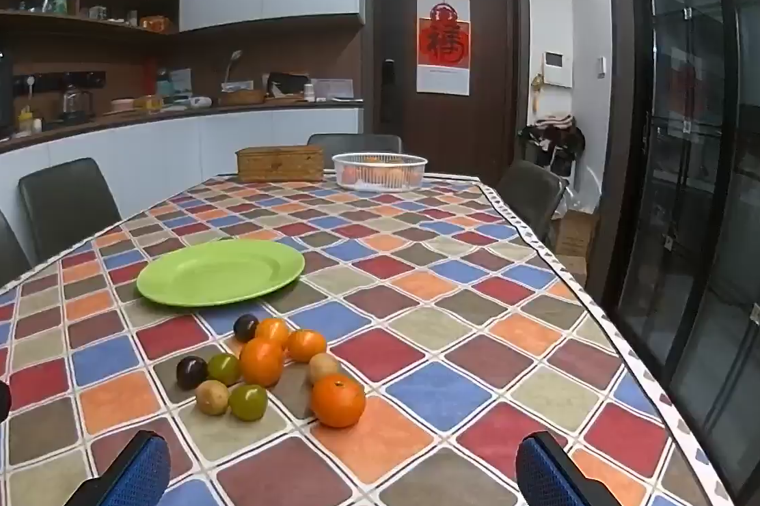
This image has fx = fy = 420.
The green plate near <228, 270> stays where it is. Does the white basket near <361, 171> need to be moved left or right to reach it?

left

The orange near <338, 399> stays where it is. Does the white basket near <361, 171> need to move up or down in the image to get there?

down

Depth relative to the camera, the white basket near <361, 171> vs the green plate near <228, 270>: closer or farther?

farther

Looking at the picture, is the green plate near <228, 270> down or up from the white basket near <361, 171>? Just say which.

down

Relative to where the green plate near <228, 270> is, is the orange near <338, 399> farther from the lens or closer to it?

closer

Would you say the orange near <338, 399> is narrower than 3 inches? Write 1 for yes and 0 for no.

1

